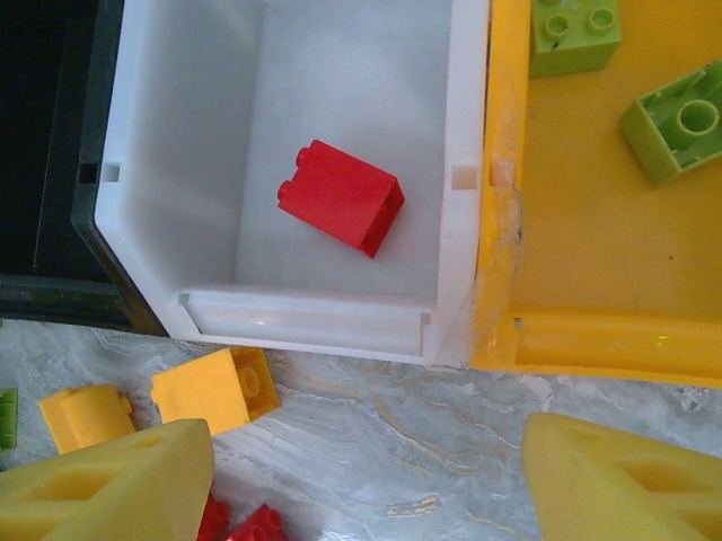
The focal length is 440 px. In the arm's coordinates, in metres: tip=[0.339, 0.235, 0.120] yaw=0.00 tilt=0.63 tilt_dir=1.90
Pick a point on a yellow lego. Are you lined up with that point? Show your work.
Yellow lego: at (223, 388)
Where the gripper would land if lowered vertically: (420, 385)
Gap right in the picture ≈ -0.076 m
Gap up in the picture ≈ 0.002 m
Picture right, in the arm's axes = (cos(yaw), sin(yaw)) = (cos(0.00), sin(0.00)) = (1.000, 0.000)
Picture up, in the arm's axes = (-sin(yaw), cos(yaw)) = (0.000, 1.000)
Move = gap right × picture right + gap up × picture up = -0.076 × (1.000, 0.000) + 0.002 × (0.000, 1.000) = (-0.076, 0.002) m
Goal = tip + move = (0.339, 0.235) + (-0.076, 0.002) = (0.263, 0.237) m
Length of the move = √((-0.076)² + 0.002²) = 0.076 m
Lined up (within 0.02 m)? 0.076 ≥ 0.02, so no
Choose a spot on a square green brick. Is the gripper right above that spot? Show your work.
Square green brick: at (575, 33)
Where the gripper would land if lowered vertically: (420, 385)
Gap right in the picture ≈ 0.070 m
Gap up in the picture ≈ 0.138 m
Picture right, in the arm's axes = (cos(yaw), sin(yaw)) = (cos(0.00), sin(0.00)) = (1.000, 0.000)
Picture up, in the arm's axes = (-sin(yaw), cos(yaw)) = (0.000, 1.000)
Move = gap right × picture right + gap up × picture up = 0.070 × (1.000, 0.000) + 0.138 × (0.000, 1.000) = (0.070, 0.138) m
Goal = tip + move = (0.339, 0.235) + (0.070, 0.138) = (0.409, 0.373) m
Length of the move = √(0.070² + 0.138²) = 0.155 m
Lined up (within 0.02 m)? 0.155 ≥ 0.02, so no
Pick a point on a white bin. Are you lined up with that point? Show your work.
White bin: at (229, 85)
Where the gripper would land if lowered vertically: (420, 385)
Gap right in the picture ≈ -0.076 m
Gap up in the picture ≈ 0.134 m
Picture right, in the arm's axes = (cos(yaw), sin(yaw)) = (cos(0.00), sin(0.00)) = (1.000, 0.000)
Picture up, in the arm's axes = (-sin(yaw), cos(yaw)) = (0.000, 1.000)
Move = gap right × picture right + gap up × picture up = -0.076 × (1.000, 0.000) + 0.134 × (0.000, 1.000) = (-0.076, 0.134) m
Goal = tip + move = (0.339, 0.235) + (-0.076, 0.134) = (0.263, 0.369) m
Length of the move = √((-0.076)² + 0.134²) = 0.154 m
Lined up (within 0.02 m)? 0.154 ≥ 0.02, so no
